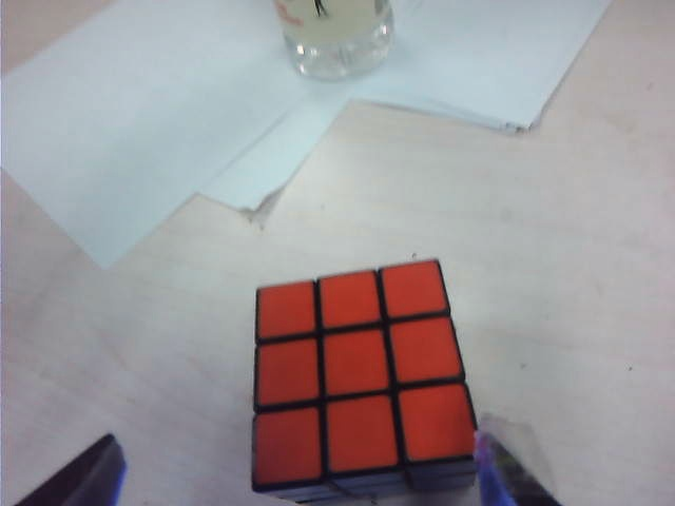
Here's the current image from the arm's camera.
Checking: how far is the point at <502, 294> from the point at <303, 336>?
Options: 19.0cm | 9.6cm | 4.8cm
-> 9.6cm
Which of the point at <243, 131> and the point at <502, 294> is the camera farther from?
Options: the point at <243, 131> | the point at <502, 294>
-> the point at <243, 131>
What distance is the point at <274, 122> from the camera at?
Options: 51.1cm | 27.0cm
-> 27.0cm
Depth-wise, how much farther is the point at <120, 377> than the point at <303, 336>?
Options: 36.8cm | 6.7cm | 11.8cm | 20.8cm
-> 6.7cm
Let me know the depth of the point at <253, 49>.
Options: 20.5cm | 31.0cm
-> 31.0cm
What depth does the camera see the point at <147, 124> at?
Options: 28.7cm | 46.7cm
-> 28.7cm
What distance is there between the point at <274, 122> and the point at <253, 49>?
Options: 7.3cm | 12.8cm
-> 7.3cm
